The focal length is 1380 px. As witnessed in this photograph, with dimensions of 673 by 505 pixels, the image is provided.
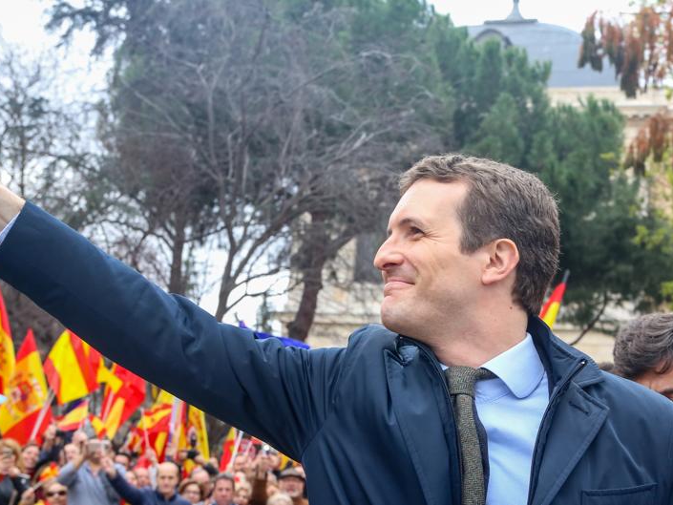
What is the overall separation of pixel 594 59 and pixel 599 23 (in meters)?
0.51

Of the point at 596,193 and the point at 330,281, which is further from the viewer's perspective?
the point at 596,193

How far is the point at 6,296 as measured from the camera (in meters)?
23.9

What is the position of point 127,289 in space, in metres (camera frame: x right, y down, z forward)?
(-0.40, 0.07, 2.63)

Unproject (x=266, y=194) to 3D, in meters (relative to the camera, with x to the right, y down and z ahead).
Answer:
(-1.08, -0.91, 21.44)

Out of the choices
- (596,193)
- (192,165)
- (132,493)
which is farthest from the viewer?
(596,193)

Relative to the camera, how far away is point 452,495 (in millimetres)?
2600

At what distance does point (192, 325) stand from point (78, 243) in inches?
11.0

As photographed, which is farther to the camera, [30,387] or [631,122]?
[631,122]

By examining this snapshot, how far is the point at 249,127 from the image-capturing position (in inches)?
804

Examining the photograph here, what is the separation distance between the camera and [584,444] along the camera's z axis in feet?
8.64

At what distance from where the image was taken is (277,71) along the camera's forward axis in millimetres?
21006

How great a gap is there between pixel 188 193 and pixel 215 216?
70 centimetres

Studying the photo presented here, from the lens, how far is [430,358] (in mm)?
2765

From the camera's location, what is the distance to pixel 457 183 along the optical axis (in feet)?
9.60

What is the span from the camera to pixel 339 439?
2682mm

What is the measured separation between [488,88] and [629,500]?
90.7ft

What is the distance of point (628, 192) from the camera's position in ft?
100

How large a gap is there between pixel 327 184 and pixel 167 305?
59.4ft

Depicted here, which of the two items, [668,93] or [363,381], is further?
[668,93]

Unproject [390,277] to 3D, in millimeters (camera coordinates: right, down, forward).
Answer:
(113, 52, 2865)

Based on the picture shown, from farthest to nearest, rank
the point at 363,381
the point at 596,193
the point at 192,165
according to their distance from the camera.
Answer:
the point at 596,193
the point at 192,165
the point at 363,381

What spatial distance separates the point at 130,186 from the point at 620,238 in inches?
534
